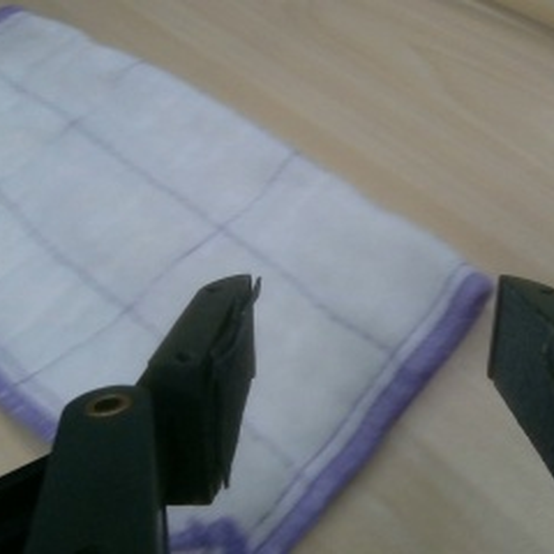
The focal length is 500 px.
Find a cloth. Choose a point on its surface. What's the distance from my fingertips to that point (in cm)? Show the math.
Where the fingertips would meet: at (366, 306), depth: about 11.2 cm
Cloth: at (61, 190), depth: about 21.3 cm
Ahead = object depth - fingertip depth = 21.3 - 11.2 = 10.1 cm
Right of the fingertips: about -12.2 cm
Down from the fingertips: about -4.3 cm
Distance = sqrt(ahead^2 + right^2 + down^2) = sqrt(10.1^2 + (-12.2)^2 + (-4.3)^2) = 16.4 cm
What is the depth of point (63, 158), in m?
0.22
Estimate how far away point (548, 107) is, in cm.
21.5
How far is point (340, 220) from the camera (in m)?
0.19
